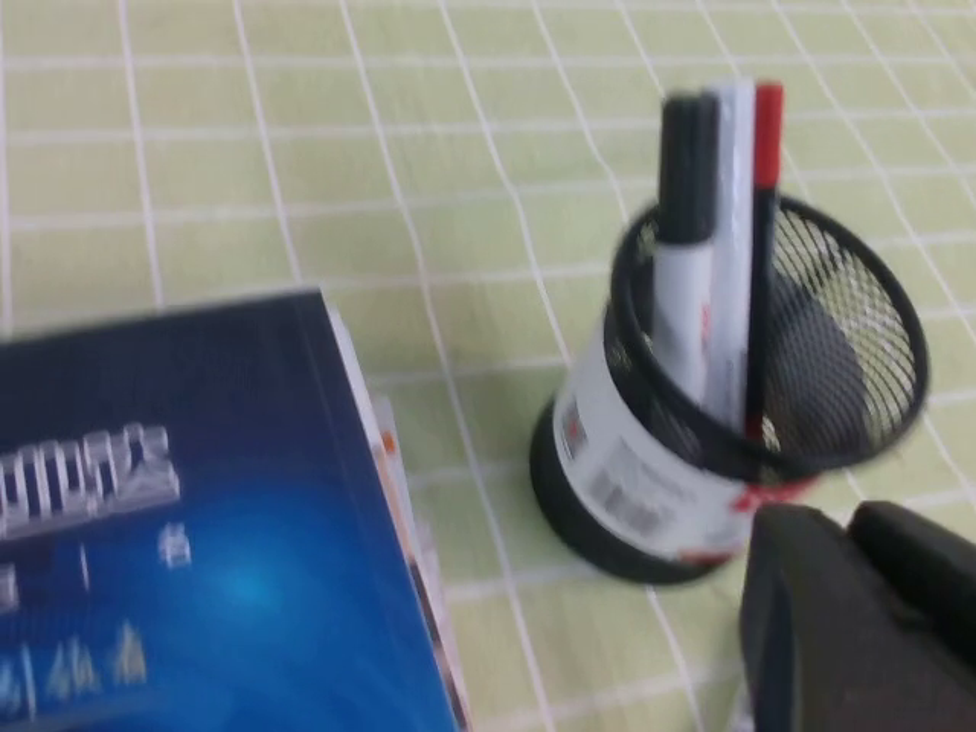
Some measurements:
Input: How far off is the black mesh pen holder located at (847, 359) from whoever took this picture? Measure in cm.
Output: 26.0
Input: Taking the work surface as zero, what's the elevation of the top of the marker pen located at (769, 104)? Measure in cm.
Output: 13.1
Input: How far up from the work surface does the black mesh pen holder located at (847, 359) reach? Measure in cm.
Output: 10.0
